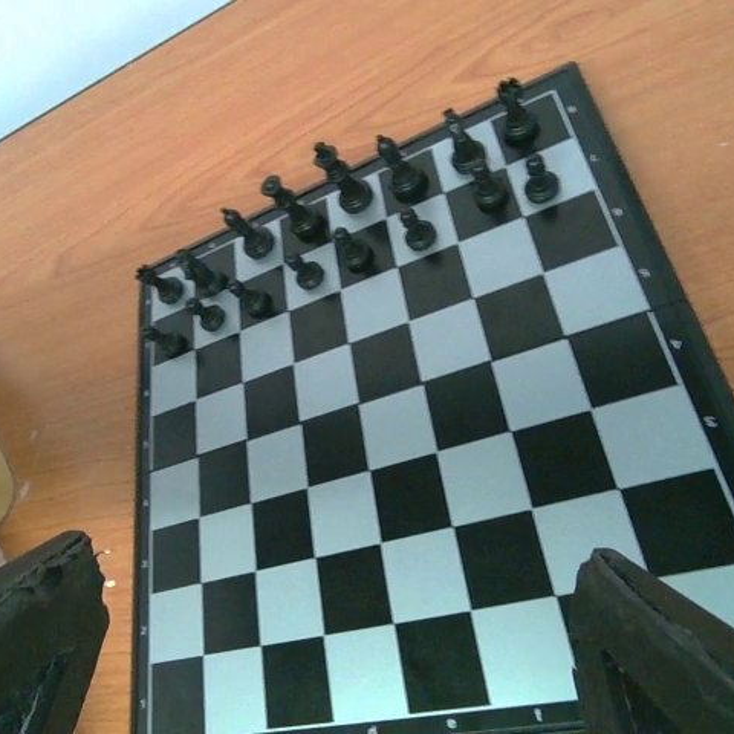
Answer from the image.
Q1. Which way is the board at 387,467 from the gripper, left or right?
A1. right

Q2. How much more must the gripper move forward for its fingers to be level with the board at 387,467? Give it in inches.
A2. 5.5 in

